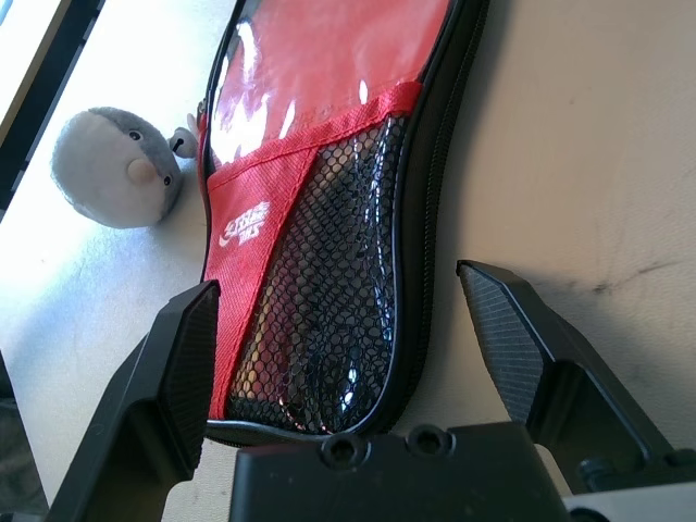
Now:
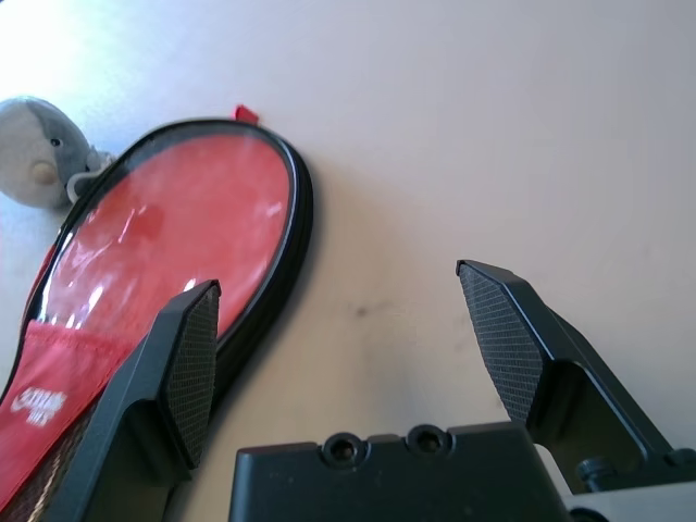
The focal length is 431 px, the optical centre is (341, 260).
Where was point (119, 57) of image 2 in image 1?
out of view
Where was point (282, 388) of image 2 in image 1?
[544, 113]
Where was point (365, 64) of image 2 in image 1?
out of view
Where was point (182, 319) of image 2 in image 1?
on the gripper
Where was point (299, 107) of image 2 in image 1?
out of view
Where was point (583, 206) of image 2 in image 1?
out of view
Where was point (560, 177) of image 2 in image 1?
out of view
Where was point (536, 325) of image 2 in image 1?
on the gripper
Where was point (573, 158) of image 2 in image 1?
out of view
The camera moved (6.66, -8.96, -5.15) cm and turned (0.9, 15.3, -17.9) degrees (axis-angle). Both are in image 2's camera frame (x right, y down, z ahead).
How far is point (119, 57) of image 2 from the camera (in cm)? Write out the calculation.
Match in image 1: out of view, so can't triangulate
Depth by eye ≈ 37.8 cm
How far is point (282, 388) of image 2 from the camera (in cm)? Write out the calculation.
Match in image 1: (544, 113)
Lens distortion: small
Without the rotation = (544, 113) rotated by (-0.9, -15.3, 17.9) degrees = (447, 179)
Parallax in y = 179 - 388 = -209 px
Pixels from centre = 179 - 260 = -81 px
Depth = (focal length * move down - pixels from centre * move ahead) / parallax = (431 * (-8.96) - (-81) * (-5.15)) / (-209) = (-3861.76 - 417.15) / (-209) = -4278.91 / (-209) = 20.5 cm
